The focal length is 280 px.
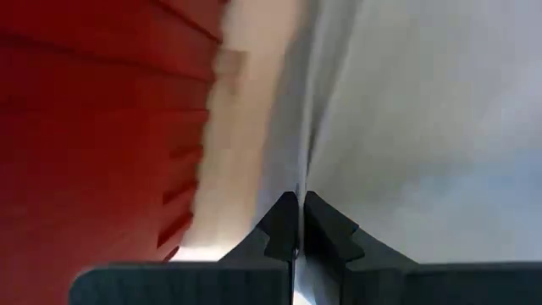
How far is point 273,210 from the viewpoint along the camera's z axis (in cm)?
8.6

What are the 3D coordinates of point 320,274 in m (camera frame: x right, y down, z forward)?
(0.013, 0.033, 0.075)

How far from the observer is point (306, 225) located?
8.8 cm

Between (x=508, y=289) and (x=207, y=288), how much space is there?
0.129 ft

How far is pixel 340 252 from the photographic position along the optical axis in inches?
2.42

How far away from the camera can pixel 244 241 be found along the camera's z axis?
66 millimetres

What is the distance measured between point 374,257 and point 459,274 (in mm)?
25

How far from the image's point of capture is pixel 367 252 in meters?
0.061

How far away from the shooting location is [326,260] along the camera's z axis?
0.069m

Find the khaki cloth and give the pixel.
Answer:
[306, 173]

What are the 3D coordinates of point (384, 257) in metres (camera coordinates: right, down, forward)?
(0.024, 0.022, 0.059)

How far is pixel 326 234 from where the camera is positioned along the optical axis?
7.0cm

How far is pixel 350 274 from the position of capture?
0.054 m
